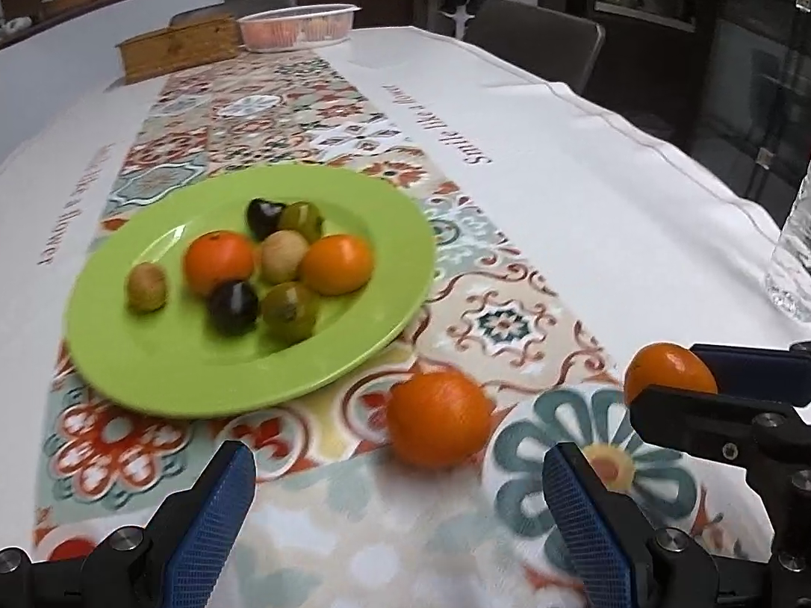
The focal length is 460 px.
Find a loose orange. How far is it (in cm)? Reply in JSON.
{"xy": [437, 420], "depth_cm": 15.7}
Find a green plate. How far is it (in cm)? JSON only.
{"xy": [166, 358], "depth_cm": 20.7}
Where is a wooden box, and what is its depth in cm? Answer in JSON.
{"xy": [180, 48], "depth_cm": 74.3}
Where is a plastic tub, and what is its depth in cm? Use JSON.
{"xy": [295, 24], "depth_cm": 75.8}
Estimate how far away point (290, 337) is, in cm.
21.0
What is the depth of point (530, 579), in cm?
14.3
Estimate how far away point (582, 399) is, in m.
0.200
